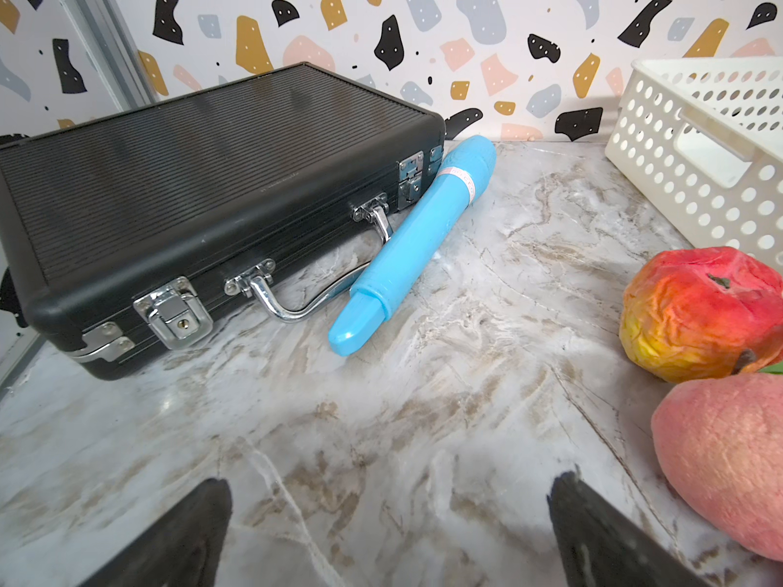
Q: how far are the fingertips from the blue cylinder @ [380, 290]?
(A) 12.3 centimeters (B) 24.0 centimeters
(A)

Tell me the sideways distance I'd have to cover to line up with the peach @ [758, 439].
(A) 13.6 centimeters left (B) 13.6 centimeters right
(B)

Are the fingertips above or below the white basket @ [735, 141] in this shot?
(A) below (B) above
(A)

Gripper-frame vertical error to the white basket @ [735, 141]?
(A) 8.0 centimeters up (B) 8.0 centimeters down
(A)

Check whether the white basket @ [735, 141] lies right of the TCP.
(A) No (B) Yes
(B)

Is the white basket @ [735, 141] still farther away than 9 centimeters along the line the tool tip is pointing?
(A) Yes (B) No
(A)

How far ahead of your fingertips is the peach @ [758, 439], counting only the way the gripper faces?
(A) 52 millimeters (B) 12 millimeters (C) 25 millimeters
(C)

